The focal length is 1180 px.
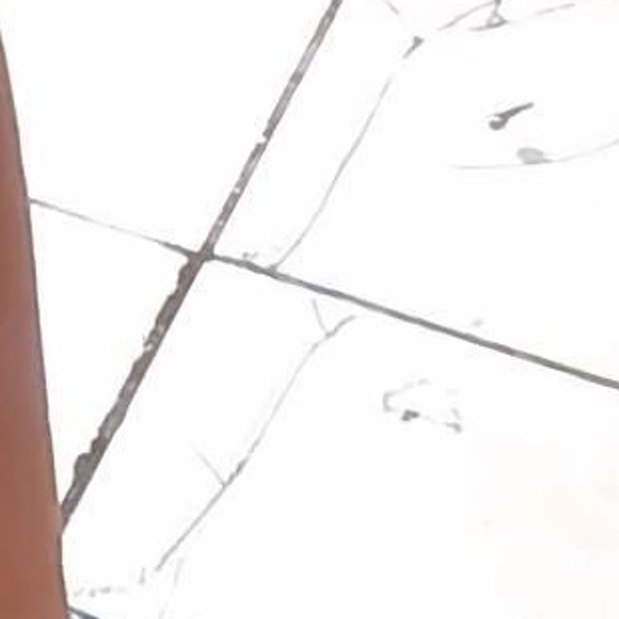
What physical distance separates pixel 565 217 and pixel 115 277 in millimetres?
235

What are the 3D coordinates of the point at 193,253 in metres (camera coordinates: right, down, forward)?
(-0.059, -0.029, 0.597)

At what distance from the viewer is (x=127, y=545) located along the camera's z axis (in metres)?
0.487

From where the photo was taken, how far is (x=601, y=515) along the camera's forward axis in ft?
1.711

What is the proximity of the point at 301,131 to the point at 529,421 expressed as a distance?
0.212 m

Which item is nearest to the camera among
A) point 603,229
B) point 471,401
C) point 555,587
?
point 555,587

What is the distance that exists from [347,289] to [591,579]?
174 mm

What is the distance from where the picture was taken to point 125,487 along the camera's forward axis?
1.652 ft

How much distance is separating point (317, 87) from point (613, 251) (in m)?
0.195

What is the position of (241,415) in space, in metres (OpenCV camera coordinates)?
(-0.031, 0.047, 0.534)

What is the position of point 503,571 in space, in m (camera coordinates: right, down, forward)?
(0.079, 0.107, 0.501)

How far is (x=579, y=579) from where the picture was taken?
502 millimetres

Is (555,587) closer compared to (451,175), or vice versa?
(555,587)

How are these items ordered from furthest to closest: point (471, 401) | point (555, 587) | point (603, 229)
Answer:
point (603, 229)
point (471, 401)
point (555, 587)

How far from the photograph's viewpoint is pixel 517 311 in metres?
0.581

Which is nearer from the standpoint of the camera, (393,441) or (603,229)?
(393,441)

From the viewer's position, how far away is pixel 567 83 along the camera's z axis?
69.2 cm

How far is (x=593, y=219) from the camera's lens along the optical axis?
622 mm

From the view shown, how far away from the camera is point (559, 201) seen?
0.631m

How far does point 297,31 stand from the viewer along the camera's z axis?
0.721m

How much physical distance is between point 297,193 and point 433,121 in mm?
101

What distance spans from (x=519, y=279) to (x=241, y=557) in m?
0.201
